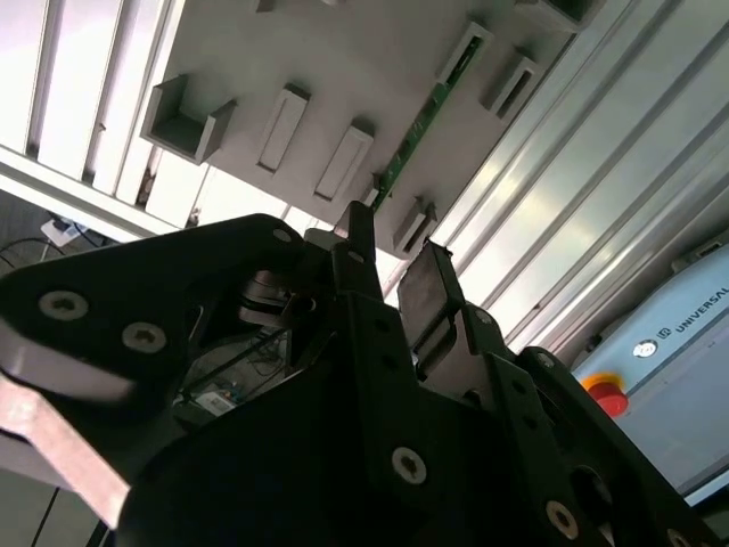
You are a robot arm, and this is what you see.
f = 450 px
Estimate the real-world distance between the green strip at (422, 120) and the tray at (342, 67). (in centimetres) A rough figure will do. Leave out the unit. 6
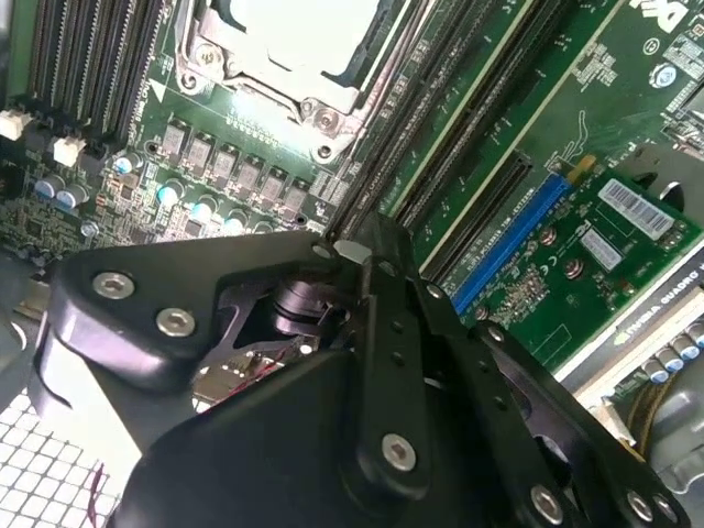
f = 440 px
Estimate the real-world distance between the socket at (285, 44) and the point at (292, 151). (in centimetres) A rough figure will do. Leave out the unit. 4
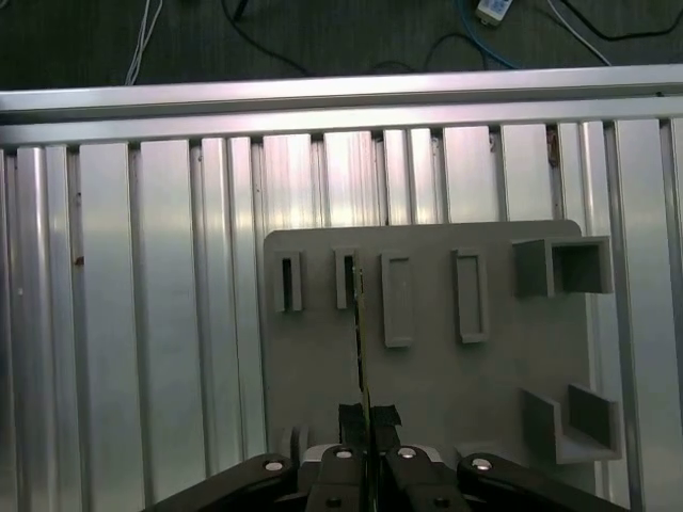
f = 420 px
Estimate the real-world distance between the tray at (438, 395) and the table at (159, 321). (in centimetres) A rough figure will do. Leave out the unit. 18
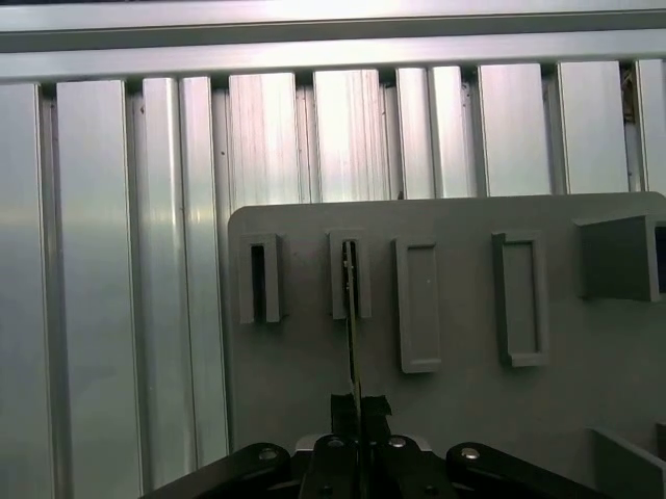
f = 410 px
Estimate the real-world distance between the point at (280, 93) and the matte grey tray at (467, 415). (in centimetres) A rough figure will do. Leave out the unit. 17
